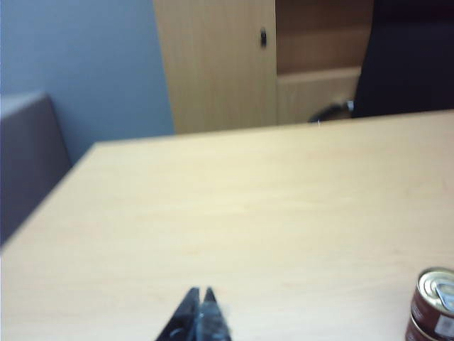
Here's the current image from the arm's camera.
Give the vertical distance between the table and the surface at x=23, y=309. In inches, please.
0.0
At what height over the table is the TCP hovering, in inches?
9.7
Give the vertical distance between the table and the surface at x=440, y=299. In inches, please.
2.9
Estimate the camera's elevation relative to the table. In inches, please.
12.7
